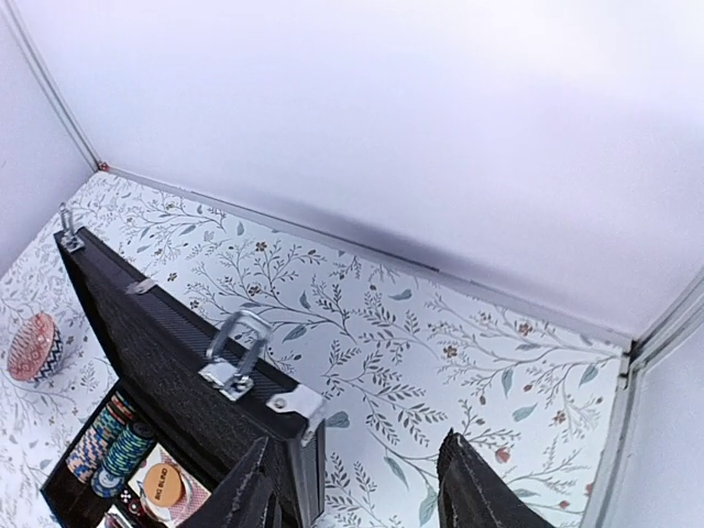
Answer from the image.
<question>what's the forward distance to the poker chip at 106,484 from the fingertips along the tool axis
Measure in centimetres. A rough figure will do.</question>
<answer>Around 11 centimetres</answer>
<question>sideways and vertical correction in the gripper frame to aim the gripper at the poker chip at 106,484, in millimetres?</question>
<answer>Left 283 millimetres, down 274 millimetres</answer>
